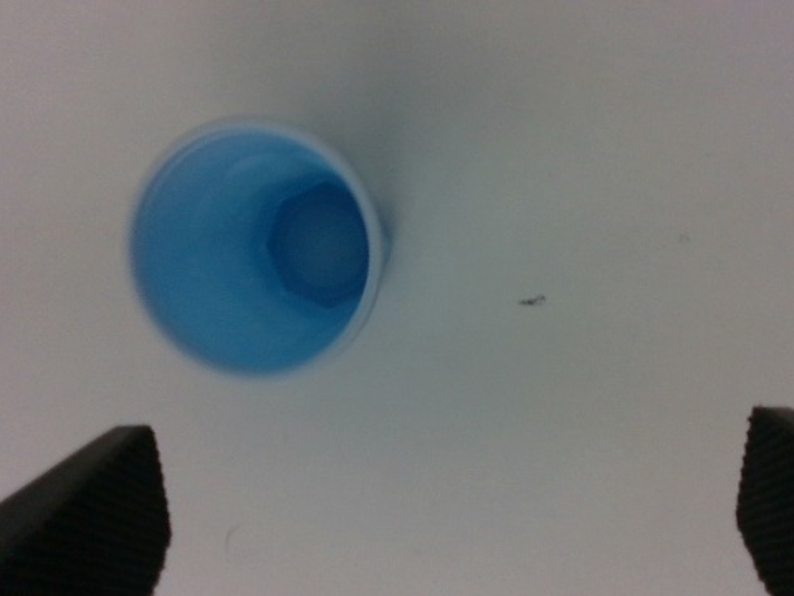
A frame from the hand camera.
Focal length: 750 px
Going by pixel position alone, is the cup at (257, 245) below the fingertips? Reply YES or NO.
NO
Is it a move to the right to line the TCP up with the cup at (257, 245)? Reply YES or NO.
NO
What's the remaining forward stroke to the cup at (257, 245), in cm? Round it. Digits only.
15
